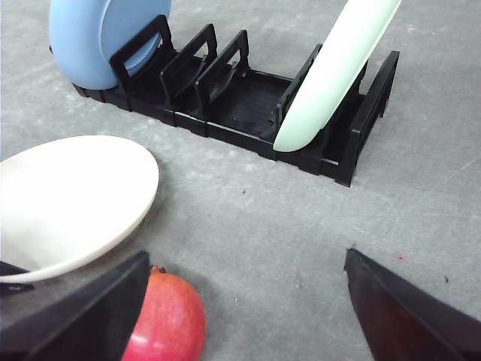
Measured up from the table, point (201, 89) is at 0.06 m.
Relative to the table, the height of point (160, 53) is 0.03 m.
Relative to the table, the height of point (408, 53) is 0.00 m.
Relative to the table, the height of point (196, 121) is 0.02 m.
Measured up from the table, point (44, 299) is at 0.00 m.
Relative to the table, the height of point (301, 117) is 0.11 m.
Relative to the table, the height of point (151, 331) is 0.07 m.
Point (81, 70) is 0.07 m above the table.
